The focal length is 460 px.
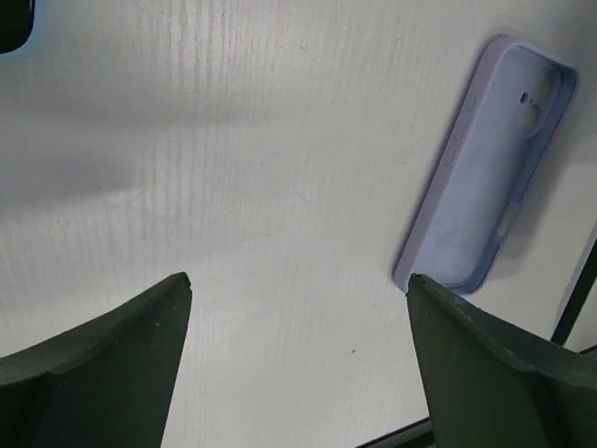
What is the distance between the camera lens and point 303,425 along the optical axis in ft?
0.968

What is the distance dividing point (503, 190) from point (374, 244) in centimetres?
9.7

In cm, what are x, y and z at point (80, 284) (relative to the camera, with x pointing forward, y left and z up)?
(18.1, 8.6, -2.4)

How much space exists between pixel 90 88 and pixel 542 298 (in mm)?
368

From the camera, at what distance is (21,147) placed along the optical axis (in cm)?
15.1

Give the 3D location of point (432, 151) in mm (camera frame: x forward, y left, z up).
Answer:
(241, -70, 38)

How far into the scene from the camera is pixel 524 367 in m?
0.074

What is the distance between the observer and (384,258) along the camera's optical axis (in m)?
0.260

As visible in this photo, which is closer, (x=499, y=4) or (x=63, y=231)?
(x=63, y=231)

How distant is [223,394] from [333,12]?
0.195 m

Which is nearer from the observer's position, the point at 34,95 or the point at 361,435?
the point at 34,95

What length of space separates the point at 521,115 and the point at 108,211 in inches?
8.86

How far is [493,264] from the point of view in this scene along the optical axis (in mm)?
300

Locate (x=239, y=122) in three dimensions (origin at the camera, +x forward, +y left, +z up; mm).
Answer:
(183, 23, 40)

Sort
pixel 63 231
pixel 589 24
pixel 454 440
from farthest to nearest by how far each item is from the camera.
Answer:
pixel 589 24 → pixel 63 231 → pixel 454 440

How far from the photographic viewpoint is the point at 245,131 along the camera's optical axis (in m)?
0.186

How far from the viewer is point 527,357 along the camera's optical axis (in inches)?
3.14

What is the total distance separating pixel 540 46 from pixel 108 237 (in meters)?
0.236

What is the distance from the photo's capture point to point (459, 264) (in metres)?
0.296

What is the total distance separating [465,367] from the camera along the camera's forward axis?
97mm

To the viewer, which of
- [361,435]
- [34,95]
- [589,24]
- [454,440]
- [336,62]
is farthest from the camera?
[361,435]

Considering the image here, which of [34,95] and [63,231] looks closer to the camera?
[34,95]

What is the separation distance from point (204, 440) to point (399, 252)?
0.153 m
